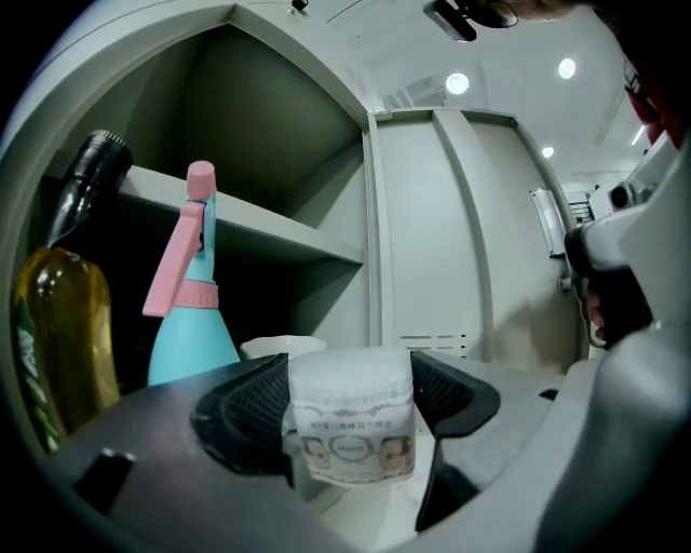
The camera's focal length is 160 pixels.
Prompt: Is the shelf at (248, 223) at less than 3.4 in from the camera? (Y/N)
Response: N.

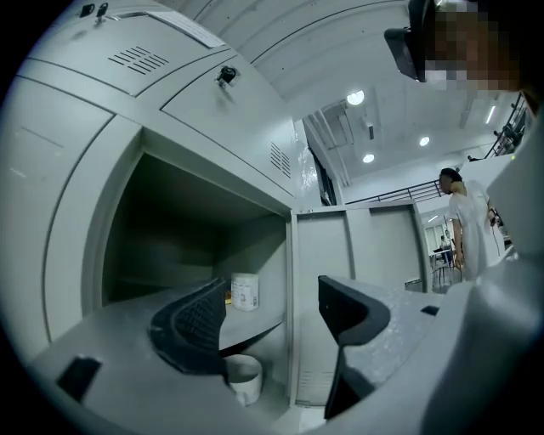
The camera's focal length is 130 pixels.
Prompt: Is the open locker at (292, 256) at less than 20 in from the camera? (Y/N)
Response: Y.

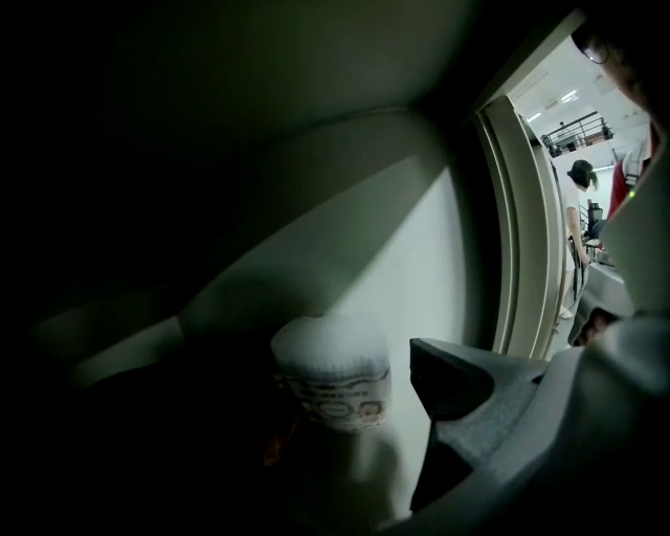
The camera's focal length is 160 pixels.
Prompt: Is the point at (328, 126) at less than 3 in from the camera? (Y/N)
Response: N.

